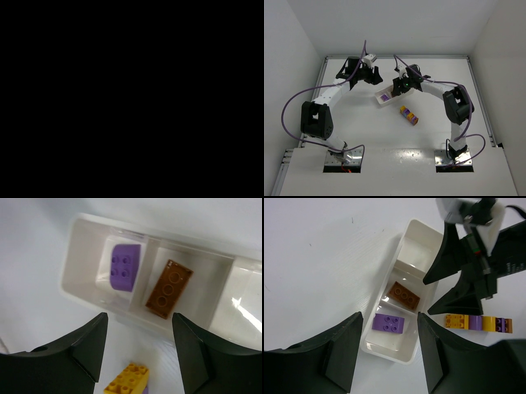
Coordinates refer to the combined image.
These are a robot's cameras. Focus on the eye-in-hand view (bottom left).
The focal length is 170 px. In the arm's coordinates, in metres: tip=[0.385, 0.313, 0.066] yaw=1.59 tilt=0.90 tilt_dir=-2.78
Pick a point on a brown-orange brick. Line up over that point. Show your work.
Brown-orange brick: at (169, 288)
Going straight down, the gripper lands at: (160, 308)
Gap right in the picture ≈ 0.011 m
Gap up in the picture ≈ 0.024 m
Picture right, in the arm's axes = (cos(yaw), sin(yaw)) = (cos(1.59), sin(1.59)) = (-0.019, 1.000)
Picture up, in the arm's axes = (-sin(yaw), cos(yaw)) = (-1.000, -0.019)
Move = gap right * picture right + gap up * picture up = 0.011 * (-0.019, 1.000) + 0.024 * (-1.000, -0.019) = (-0.024, 0.011) m
Goal = tip + move = (0.385, 0.313) + (-0.024, 0.011) = (0.361, 0.324) m
Distance to move = sqrt((-0.024)^2 + 0.011^2) = 0.026 m
Lined up before the move (within 0.02 m)? 0.026 >= 0.02, so no
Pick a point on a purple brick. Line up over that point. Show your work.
Purple brick: at (123, 266)
Going straight down, the gripper lands at: (160, 308)
Gap right in the picture ≈ -0.043 m
Gap up in the picture ≈ 0.051 m
Picture right, in the arm's axes = (cos(yaw), sin(yaw)) = (cos(1.59), sin(1.59)) = (-0.019, 1.000)
Picture up, in the arm's axes = (-sin(yaw), cos(yaw)) = (-1.000, -0.019)
Move = gap right * picture right + gap up * picture up = -0.043 * (-0.019, 1.000) + 0.051 * (-1.000, -0.019) = (-0.050, -0.044) m
Goal = tip + move = (0.385, 0.313) + (-0.050, -0.044) = (0.335, 0.269) m
Distance to move = sqrt((-0.050)^2 + (-0.044)^2) = 0.067 m
Lined up before the move (within 0.02 m)? 0.067 >= 0.02, so no
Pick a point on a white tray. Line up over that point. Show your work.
White tray: at (83, 250)
Going straight down, the gripper lands at: (160, 308)
Gap right in the picture ≈ -0.095 m
Gap up in the picture ≈ 0.073 m
Picture right, in the arm's axes = (cos(yaw), sin(yaw)) = (cos(1.59), sin(1.59)) = (-0.019, 1.000)
Picture up, in the arm's axes = (-sin(yaw), cos(yaw)) = (-1.000, -0.019)
Move = gap right * picture right + gap up * picture up = -0.095 * (-0.019, 1.000) + 0.073 * (-1.000, -0.019) = (-0.071, -0.096) m
Goal = tip + move = (0.385, 0.313) + (-0.071, -0.096) = (0.314, 0.217) m
Distance to move = sqrt((-0.071)^2 + (-0.096)^2) = 0.119 m
Lined up before the move (within 0.02 m)? 0.119 >= 0.02, so no
